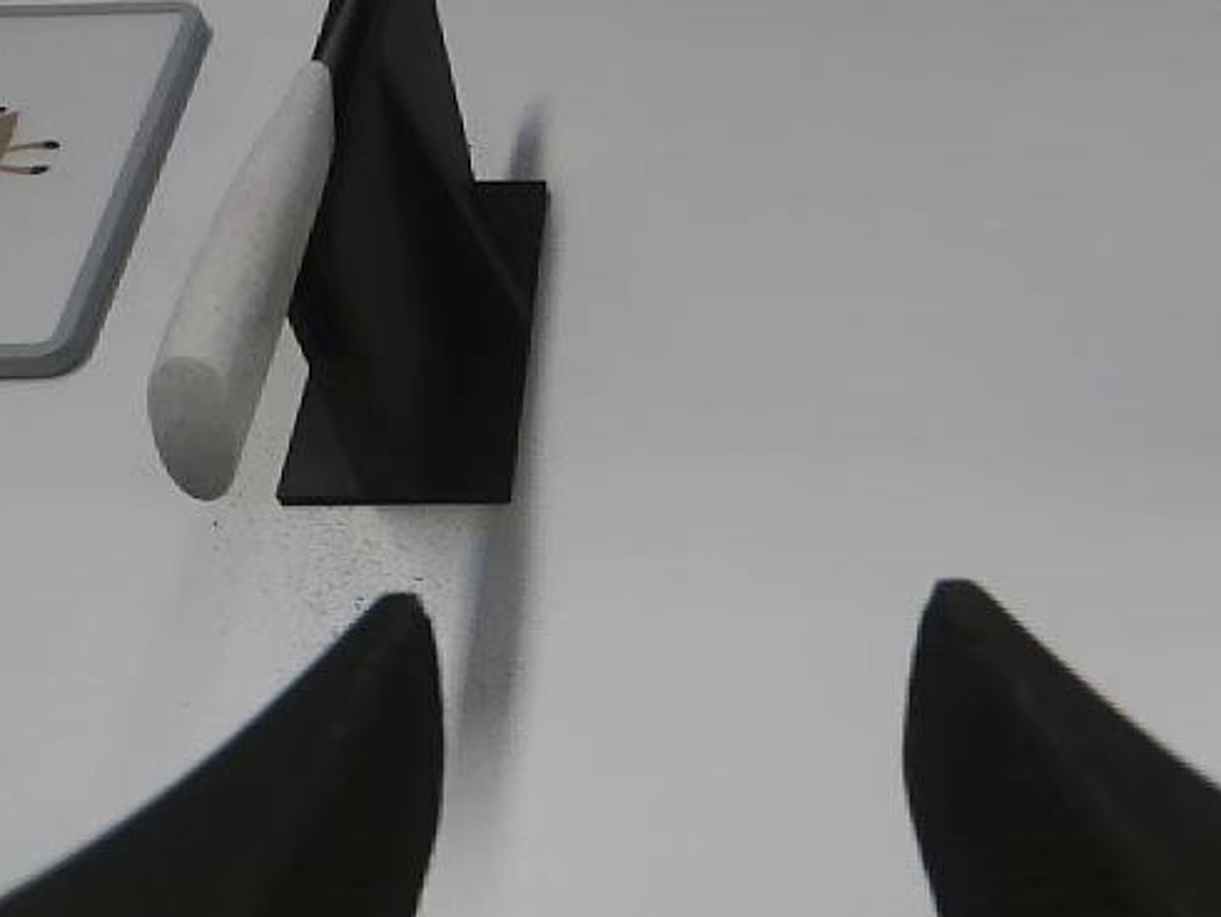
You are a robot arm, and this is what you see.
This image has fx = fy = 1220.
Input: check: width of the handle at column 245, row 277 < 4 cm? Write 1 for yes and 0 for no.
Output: 1
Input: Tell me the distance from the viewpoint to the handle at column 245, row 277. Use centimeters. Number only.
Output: 27
